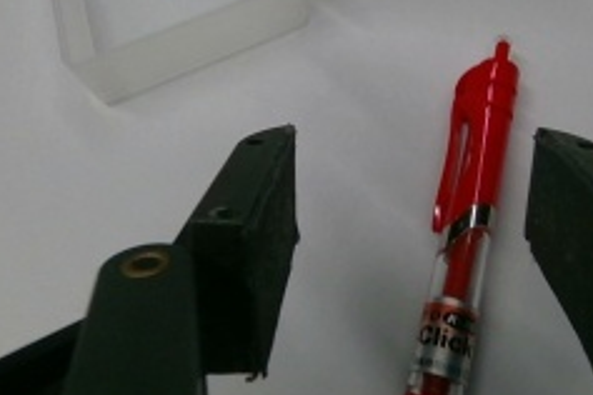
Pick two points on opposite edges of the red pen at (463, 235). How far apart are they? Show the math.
Real size ≈ 1.3 cm
Opposite edges: (432, 230), (487, 239)
Size in pixels = √((487 − 432)² + (239 − 230)²) = 56 px
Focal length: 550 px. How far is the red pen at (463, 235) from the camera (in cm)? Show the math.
Distance = focal length × real size ÷ size in pixels = 550 × 1.3 ÷ 56 = 12.8 cm
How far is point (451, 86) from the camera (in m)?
0.156
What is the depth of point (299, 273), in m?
0.132
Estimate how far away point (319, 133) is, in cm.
15.2
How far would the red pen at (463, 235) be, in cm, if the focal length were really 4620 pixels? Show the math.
Distance = focal length × real size ÷ size in pixels = 4620 × 1.3 ÷ 56 = 107.2 cm
